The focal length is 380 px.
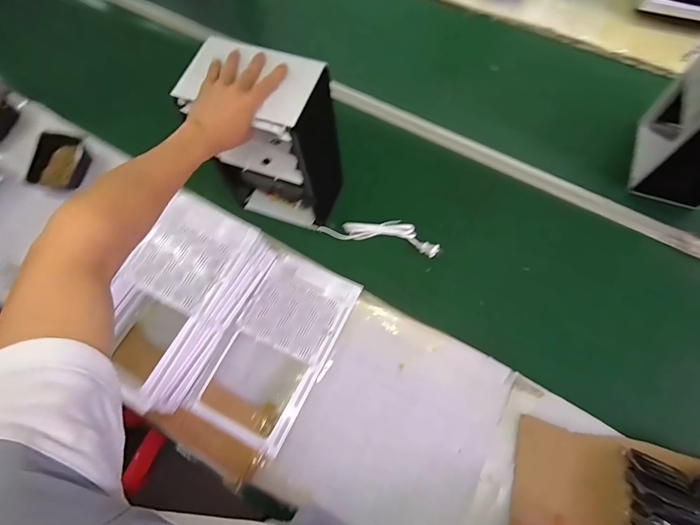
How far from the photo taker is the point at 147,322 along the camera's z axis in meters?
0.782

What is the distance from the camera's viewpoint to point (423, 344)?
2.443ft

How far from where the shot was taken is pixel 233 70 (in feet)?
1.911

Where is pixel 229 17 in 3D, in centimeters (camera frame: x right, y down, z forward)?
(-41.4, -83.8, 131.6)

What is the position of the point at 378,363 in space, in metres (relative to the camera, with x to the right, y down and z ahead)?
(0.054, 0.193, 0.730)

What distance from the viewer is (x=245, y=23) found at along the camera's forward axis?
1.328 m

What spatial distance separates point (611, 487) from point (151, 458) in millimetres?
1352

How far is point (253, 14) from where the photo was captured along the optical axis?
4.296ft

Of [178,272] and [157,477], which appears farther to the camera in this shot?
[157,477]

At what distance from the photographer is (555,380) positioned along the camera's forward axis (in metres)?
0.857

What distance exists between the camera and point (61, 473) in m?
0.221

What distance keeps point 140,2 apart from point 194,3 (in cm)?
21.5

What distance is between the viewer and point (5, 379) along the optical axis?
0.242 metres

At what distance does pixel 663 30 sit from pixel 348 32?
89.4 centimetres

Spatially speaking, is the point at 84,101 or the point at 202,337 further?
the point at 84,101

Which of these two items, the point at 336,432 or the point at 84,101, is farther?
the point at 84,101

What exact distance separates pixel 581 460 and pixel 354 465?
38.8 cm

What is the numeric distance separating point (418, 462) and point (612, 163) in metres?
0.914

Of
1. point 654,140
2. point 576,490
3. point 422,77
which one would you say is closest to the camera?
point 576,490

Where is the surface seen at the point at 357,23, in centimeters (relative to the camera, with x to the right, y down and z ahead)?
(2.4, -80.3, 129.1)

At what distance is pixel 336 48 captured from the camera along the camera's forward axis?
1352mm

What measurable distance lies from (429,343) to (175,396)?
0.479 metres

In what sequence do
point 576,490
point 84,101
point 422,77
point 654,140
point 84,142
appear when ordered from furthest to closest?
point 422,77 > point 84,101 > point 84,142 > point 654,140 > point 576,490
